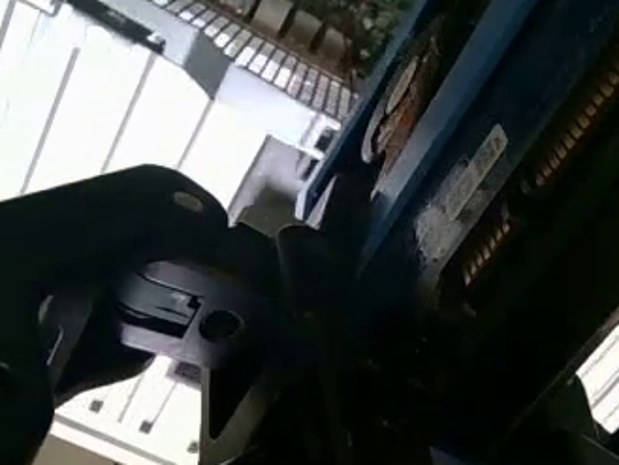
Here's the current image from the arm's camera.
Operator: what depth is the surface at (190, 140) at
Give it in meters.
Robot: 0.466 meters
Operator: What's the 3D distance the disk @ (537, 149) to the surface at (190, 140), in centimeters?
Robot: 39.0 centimeters
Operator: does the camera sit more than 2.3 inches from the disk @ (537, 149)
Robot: Yes
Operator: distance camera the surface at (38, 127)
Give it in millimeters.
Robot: 473 millimeters
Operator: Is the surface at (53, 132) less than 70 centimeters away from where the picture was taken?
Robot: Yes
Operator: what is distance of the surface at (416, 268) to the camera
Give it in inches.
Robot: 4.3 inches
